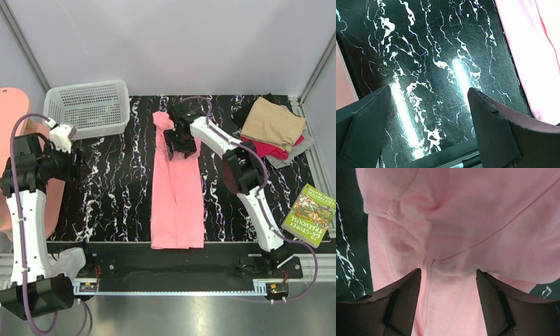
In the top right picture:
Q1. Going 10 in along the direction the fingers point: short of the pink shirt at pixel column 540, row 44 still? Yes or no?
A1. no

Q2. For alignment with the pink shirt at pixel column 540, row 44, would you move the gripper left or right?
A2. right

